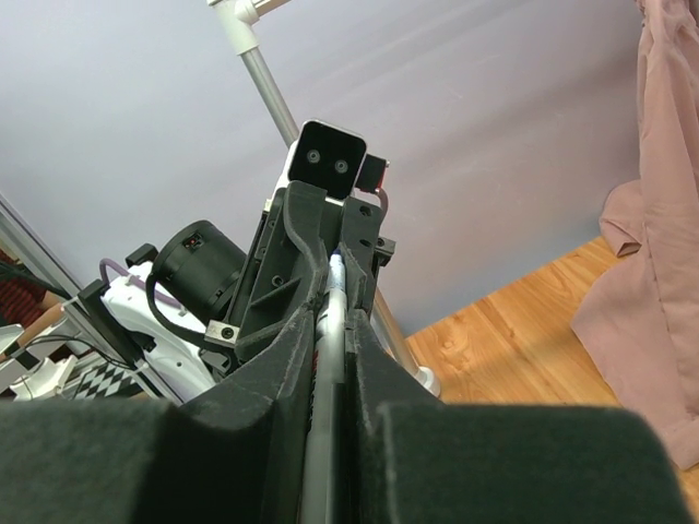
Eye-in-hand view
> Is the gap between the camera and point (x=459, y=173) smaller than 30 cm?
Nope
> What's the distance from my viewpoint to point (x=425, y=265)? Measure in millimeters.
818
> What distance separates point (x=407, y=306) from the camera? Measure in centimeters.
84.6
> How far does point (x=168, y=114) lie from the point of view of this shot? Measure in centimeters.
64.4
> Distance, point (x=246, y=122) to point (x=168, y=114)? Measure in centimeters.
10.5
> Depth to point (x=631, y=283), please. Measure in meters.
0.662
